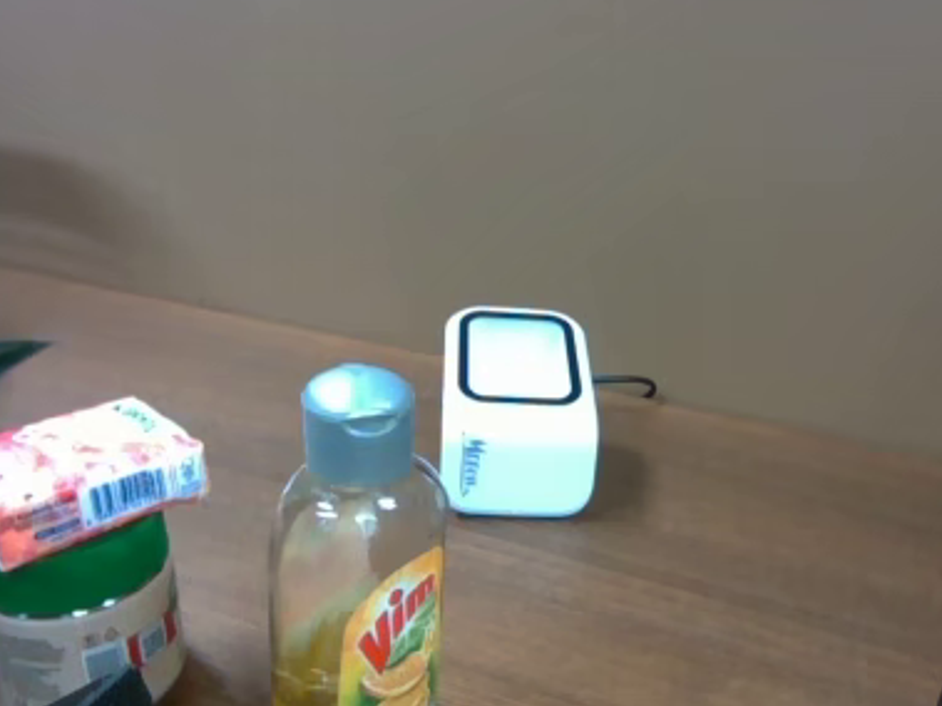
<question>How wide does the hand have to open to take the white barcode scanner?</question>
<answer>My estimate is 8.6 centimetres.</answer>
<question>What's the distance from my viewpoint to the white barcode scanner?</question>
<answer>Its depth is about 45.5 centimetres.</answer>
